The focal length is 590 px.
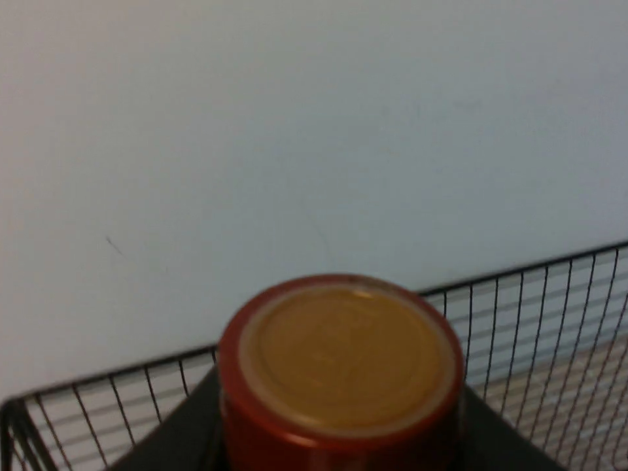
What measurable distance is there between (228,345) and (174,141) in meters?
0.253

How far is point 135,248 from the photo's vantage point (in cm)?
34.1

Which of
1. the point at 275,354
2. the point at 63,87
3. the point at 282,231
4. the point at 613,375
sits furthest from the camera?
the point at 613,375

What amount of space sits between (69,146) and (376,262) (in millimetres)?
214

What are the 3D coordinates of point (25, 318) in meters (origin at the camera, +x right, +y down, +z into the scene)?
(-0.164, 0.047, 0.339)

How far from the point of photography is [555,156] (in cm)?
42.4

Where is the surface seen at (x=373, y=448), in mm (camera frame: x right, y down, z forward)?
(7, 25, 69)

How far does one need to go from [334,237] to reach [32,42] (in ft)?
0.677

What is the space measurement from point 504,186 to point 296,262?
6.36 inches

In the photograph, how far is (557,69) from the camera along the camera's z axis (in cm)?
37.9

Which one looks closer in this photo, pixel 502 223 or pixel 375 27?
pixel 375 27

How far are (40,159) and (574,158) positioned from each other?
35.4 cm

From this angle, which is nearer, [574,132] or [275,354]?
[275,354]

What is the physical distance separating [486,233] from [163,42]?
27.2 cm

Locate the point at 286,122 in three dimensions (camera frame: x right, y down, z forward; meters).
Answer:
(-0.015, -0.064, 0.335)

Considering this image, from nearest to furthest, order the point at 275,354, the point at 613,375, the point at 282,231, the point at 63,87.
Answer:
the point at 275,354, the point at 63,87, the point at 282,231, the point at 613,375

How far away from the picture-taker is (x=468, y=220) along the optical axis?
0.432m

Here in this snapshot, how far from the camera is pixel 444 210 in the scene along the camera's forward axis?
1.368ft

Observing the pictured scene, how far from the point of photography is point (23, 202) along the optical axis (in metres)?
0.305

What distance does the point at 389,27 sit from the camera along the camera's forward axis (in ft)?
1.060

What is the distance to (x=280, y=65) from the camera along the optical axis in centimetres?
31.6

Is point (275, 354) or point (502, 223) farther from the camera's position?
point (502, 223)

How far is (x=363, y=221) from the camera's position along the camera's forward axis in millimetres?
394
